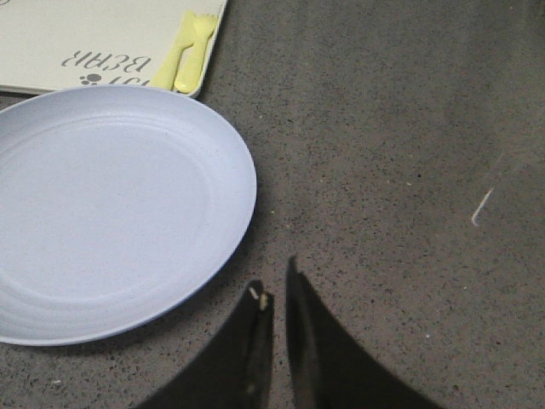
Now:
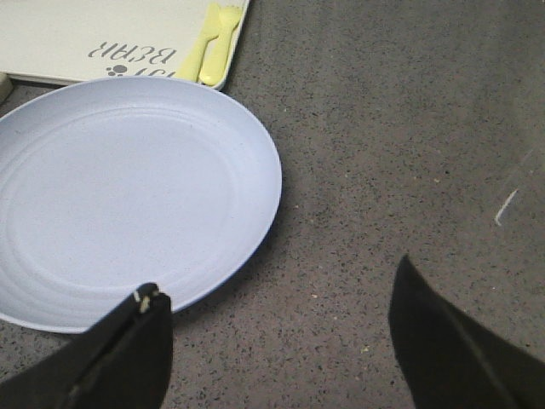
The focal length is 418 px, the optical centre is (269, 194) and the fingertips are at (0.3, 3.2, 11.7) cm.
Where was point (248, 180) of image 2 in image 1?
[223, 186]
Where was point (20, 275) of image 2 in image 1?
out of view
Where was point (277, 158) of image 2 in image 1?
[251, 164]
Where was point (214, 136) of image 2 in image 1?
[189, 144]
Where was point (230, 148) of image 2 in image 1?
[205, 155]
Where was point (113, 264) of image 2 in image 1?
[87, 274]
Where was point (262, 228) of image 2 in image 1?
[237, 234]
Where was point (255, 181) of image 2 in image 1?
[231, 187]
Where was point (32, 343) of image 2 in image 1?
[4, 357]
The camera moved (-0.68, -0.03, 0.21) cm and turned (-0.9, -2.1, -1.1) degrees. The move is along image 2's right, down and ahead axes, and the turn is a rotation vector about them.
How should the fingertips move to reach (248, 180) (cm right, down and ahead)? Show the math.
Same point in image 1: (223, 186)
Lens distortion: small
With the camera's turn undone = (223, 186) rotated by (0.9, 2.1, 1.1) degrees = (239, 179)
Shift in x = 239 − 248 = -9 px, too small to triangulate
Estimated depth ≈ 32.2 cm
Right of the camera = (x − centre x) × depth ÷ focal length = (248 − 269) × 32.2 ÷ 418 = -1.6 cm
Down from the camera = (y − centre y) × depth ÷ focal length = (180 − 194) × 32.2 ÷ 418 = -1.1 cm
From the fingertips = (right, down, depth) − fingertips = (-1.6, -1.1, 32.2) − (0.3, 3.2, 11.7) = (-1.9, -4.3, 20.5) cm
If I closed now, would that point be between the fingertips? no
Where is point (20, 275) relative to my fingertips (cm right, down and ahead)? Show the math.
Same point in image 1: out of view, so can't triangulate
Estimated depth ≈ 27.4 cm
Right of the camera ≈ -16.1 cm
Down from the camera ≈ 5.2 cm
From the fingertips = (right, down, depth) − fingertips = (-16.1, 5.2, 27.4) − (0.3, 3.2, 11.7) = (-16.4, 2.0, 15.7) cm
If I closed now, would that point be between the fingertips? no
